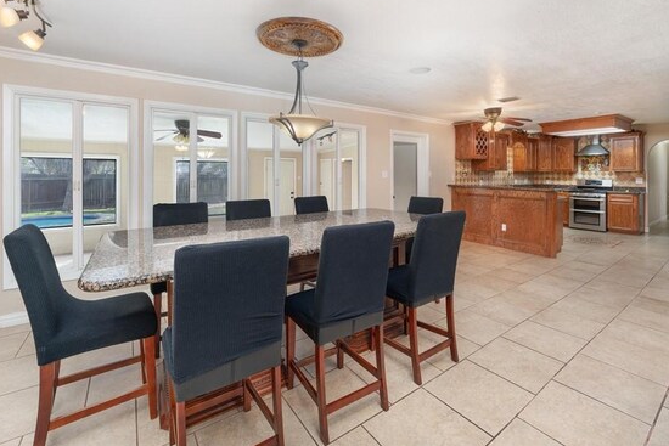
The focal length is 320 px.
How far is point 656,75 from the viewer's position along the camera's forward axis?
3340mm

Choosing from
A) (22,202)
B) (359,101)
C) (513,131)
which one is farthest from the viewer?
(513,131)

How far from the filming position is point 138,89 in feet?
10.9

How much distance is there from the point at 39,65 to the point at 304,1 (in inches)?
101

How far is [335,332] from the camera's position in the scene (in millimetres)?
1585

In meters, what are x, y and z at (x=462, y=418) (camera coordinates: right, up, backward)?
(0.66, -1.01, -1.65)

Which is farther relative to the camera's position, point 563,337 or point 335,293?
point 563,337

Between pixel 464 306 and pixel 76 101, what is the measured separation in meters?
4.14

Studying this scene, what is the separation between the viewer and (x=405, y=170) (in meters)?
6.62

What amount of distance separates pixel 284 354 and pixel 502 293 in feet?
7.86

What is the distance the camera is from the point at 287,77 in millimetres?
3501

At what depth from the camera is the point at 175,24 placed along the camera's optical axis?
2326 millimetres

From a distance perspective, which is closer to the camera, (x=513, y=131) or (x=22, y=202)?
(x=22, y=202)

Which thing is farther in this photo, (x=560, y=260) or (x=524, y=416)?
(x=560, y=260)

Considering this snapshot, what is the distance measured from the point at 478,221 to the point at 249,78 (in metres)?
4.59

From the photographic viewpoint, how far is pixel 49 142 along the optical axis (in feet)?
10.1

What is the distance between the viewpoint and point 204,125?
13.3 feet

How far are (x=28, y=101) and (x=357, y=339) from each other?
353 cm

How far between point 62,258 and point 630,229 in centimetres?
932

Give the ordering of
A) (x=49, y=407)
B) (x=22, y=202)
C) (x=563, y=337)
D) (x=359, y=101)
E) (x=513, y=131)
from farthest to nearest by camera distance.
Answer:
(x=513, y=131), (x=359, y=101), (x=22, y=202), (x=563, y=337), (x=49, y=407)

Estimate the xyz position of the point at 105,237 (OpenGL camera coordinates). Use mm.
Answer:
(-1436, -92, -2047)

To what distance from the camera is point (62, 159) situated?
309 cm

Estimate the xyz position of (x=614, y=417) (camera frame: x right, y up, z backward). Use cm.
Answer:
(144, -100, -164)
